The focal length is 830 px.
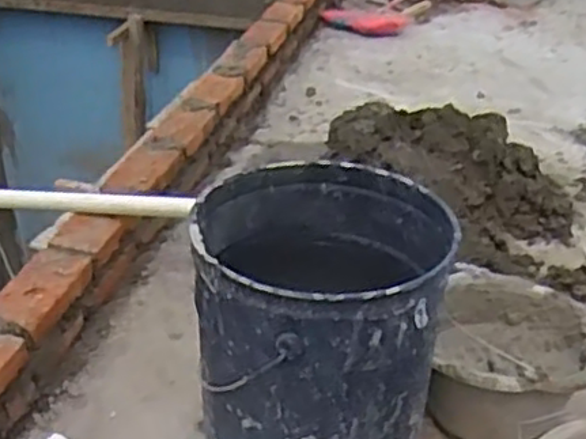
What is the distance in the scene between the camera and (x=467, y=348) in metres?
1.188

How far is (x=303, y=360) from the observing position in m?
0.847

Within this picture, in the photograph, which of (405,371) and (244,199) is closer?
(405,371)

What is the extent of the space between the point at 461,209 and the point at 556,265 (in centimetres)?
22.2

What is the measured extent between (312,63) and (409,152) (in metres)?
0.691

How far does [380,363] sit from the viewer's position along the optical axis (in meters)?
0.870

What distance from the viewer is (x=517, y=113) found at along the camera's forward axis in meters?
2.142

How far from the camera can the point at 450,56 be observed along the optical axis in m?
2.432

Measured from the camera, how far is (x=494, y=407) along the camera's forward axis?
112.6cm

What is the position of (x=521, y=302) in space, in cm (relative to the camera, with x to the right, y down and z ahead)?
(32.2, 11.8, 120.3)

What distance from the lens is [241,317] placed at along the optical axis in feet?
2.777

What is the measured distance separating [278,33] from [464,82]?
521 mm

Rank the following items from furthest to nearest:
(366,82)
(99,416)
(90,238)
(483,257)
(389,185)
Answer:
1. (366,82)
2. (483,257)
3. (90,238)
4. (99,416)
5. (389,185)

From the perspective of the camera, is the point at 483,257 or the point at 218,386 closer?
the point at 218,386

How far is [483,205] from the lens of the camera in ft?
5.422

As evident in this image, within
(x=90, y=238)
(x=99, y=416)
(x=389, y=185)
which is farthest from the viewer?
(x=90, y=238)

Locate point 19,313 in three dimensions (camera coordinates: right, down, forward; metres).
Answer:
(-0.382, 0.131, 1.129)

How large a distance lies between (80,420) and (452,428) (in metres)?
0.513

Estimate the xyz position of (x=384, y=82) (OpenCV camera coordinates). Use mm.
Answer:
(241, -367, 2262)

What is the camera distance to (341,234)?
3.555 feet

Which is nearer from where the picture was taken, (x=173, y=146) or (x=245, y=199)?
(x=245, y=199)

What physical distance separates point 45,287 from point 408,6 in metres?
1.934

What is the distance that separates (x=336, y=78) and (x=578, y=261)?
96.1 centimetres
